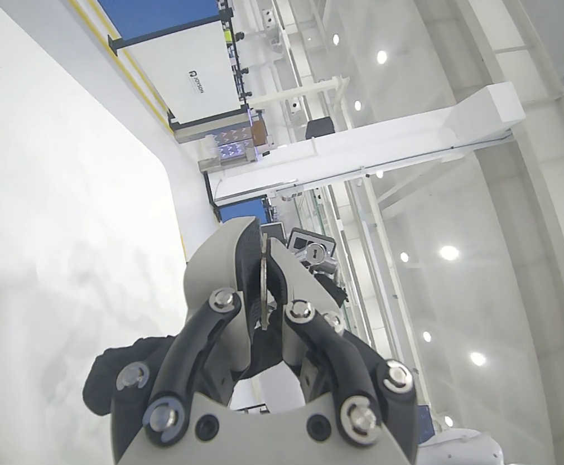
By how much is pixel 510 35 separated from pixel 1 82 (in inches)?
204.87

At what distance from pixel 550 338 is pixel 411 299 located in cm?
220.1

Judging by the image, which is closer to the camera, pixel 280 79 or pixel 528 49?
pixel 528 49

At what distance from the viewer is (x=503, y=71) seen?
3.409 metres

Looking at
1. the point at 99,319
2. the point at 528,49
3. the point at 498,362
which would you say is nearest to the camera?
the point at 99,319

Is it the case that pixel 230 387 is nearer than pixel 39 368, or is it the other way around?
pixel 230 387

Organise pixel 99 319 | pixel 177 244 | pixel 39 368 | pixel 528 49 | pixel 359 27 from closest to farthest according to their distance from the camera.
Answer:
pixel 39 368
pixel 99 319
pixel 177 244
pixel 528 49
pixel 359 27

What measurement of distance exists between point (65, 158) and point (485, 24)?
16.469ft

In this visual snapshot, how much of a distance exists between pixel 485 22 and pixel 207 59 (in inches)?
142.94

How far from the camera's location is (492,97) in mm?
3358

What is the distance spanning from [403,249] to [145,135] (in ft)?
16.545

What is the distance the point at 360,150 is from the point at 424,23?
7.281ft

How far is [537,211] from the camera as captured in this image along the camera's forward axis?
365.9cm

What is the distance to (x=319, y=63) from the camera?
6006 millimetres

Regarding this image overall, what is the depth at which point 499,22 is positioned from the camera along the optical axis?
3.442 metres

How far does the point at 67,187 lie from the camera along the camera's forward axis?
1.053ft

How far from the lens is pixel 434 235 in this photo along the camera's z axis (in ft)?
16.215

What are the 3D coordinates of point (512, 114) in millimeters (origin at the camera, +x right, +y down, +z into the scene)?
(2871, -1473, 3338)

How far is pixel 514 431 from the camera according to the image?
3.841 m

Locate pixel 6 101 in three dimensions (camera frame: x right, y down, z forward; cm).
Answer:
(-29.4, -14.2, 25.0)

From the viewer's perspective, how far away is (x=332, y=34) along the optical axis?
5813 mm

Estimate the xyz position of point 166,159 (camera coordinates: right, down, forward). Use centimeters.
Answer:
(-134.9, -85.3, 303.5)

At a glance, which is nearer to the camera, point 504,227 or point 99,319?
point 99,319
